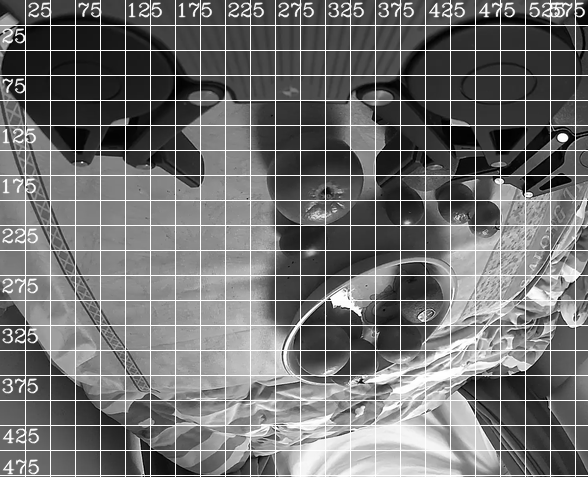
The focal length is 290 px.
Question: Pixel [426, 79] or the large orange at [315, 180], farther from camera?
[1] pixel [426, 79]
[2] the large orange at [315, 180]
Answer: 2

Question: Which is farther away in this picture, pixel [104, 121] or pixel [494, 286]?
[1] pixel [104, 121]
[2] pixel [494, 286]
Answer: 2

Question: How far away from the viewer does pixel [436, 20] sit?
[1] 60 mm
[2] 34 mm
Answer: 2

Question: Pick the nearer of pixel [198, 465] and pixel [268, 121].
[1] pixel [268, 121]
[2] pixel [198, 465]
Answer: 1

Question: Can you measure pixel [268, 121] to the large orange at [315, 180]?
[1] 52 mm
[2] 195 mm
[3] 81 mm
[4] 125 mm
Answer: 1

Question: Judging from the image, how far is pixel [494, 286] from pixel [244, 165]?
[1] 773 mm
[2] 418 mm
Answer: 2

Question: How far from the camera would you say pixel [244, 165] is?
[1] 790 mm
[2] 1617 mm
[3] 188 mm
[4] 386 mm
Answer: 3

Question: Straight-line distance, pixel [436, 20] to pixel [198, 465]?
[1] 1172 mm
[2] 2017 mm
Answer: 1

